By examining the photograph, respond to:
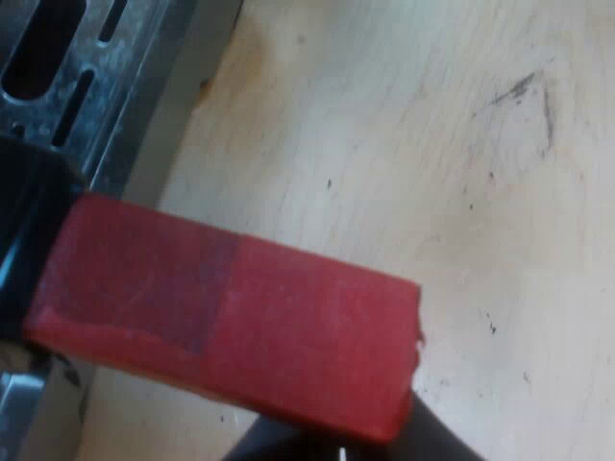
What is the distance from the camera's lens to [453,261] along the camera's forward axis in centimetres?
28.6

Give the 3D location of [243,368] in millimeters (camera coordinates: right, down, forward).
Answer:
(-9, 15, 72)

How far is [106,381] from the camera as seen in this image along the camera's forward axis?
25.2 centimetres

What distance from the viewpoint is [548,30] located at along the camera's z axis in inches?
13.31

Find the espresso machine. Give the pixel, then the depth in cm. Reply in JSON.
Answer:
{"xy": [58, 106], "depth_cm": 22.9}

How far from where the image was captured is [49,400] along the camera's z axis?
0.675 ft

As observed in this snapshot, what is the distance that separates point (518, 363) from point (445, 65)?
164 mm

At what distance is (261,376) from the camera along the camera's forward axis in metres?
0.072

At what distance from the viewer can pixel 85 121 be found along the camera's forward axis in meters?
0.229

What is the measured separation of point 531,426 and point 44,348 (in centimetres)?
23.8

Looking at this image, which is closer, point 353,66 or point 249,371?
point 249,371

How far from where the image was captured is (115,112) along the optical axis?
0.760 feet

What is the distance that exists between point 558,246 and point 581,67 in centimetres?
11.1

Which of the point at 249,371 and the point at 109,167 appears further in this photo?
the point at 109,167

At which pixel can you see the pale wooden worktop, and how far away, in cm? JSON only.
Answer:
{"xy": [432, 144], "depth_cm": 30.7}

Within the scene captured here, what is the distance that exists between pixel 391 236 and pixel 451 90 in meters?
0.093

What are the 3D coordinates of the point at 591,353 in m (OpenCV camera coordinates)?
(0.131, 0.052, 0.278)

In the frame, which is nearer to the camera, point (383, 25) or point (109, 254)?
point (109, 254)

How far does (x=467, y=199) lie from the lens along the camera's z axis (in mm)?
298
